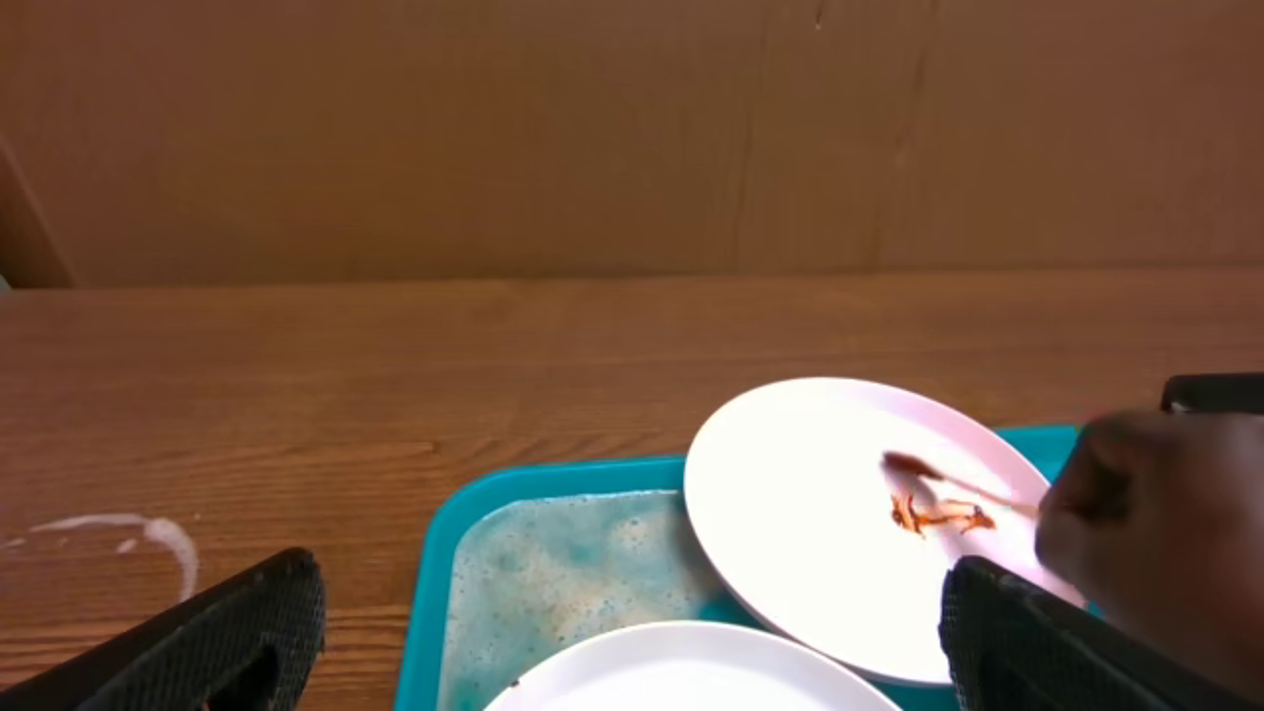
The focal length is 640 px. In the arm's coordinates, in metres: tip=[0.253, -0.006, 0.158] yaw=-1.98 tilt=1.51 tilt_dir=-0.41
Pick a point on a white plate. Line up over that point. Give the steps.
White plate: pixel (836, 575)
Where the gripper would land: below the picture
Gap right in the picture ≈ 0.101 m
Gap up in the picture ≈ 0.145 m
Picture right, in the arm's axes = (cos(yaw), sin(yaw)) = (cos(-1.98), sin(-1.98)) = (-0.398, -0.917)
Picture up, in the arm's axes = (-sin(yaw), cos(yaw)) = (0.917, -0.398)
Move = gap right × picture right + gap up × picture up = 0.101 × (-0.398, -0.917) + 0.145 × (0.917, -0.398) = (0.093, -0.150) m
Target = tip + move = (0.253, -0.006) + (0.093, -0.150) = (0.346, -0.156) m
Distance to move = √(0.093² + (-0.150)²) = 0.176 m
Lined up before moving (within 0.02 m)? 0.176 ≥ 0.02, so no
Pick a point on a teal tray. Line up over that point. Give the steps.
Teal tray: pixel (629, 474)
Where the gripper would land: below the picture
Gap right in the picture ≈ 0.001 m
Gap up in the picture ≈ 0.203 m
Picture right, in the arm's axes = (cos(yaw), sin(yaw)) = (cos(-1.98), sin(-1.98)) = (-0.398, -0.917)
Picture up, in the arm's axes = (-sin(yaw), cos(yaw)) = (0.917, -0.398)
Move = gap right × picture right + gap up × picture up = 0.001 × (-0.398, -0.917) + 0.203 × (0.917, -0.398) = (0.186, -0.082) m
Target = tip + move = (0.253, -0.006) + (0.186, -0.082) = (0.439, -0.088) m
Distance to move = √(0.186² + (-0.082)²) = 0.203 m
Lined up before moving (within 0.02 m)? 0.203 ≥ 0.02, so no
